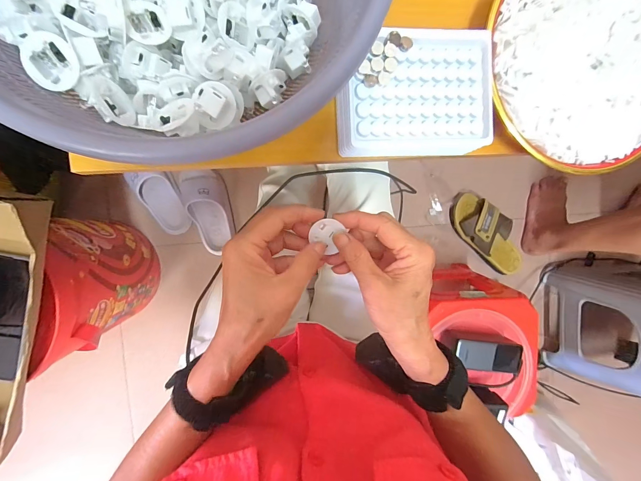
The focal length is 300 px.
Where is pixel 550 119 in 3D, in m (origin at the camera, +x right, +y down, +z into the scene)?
(0.228, -0.119, 0.296)

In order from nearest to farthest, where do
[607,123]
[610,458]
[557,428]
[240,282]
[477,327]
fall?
1. [240,282]
2. [607,123]
3. [477,327]
4. [557,428]
5. [610,458]

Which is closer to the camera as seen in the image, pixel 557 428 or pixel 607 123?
pixel 607 123

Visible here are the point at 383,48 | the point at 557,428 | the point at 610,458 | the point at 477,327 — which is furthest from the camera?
the point at 610,458

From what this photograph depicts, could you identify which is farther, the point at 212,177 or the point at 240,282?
the point at 212,177

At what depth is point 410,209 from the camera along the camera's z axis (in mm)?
830

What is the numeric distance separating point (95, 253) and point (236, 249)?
1.464 feet

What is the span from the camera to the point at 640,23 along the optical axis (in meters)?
0.290

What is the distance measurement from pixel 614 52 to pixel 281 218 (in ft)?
1.182

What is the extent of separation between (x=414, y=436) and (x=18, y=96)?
0.354 meters

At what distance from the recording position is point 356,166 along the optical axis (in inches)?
18.58

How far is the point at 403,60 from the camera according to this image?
25.8 centimetres

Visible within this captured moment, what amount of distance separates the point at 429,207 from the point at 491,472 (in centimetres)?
66.5

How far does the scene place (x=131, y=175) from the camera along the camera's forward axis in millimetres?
676

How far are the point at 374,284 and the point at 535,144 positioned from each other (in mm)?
225

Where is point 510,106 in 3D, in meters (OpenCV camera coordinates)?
(0.182, -0.129, 0.287)

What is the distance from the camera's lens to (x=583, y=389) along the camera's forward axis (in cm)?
141.3

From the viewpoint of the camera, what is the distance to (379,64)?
0.250m

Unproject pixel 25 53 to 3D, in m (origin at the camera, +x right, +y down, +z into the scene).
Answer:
(-0.186, -0.118, 0.189)

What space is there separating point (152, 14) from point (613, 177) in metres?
1.396

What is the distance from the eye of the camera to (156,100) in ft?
0.717

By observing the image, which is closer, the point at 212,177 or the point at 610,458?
the point at 212,177

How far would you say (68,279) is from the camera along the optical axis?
434 millimetres
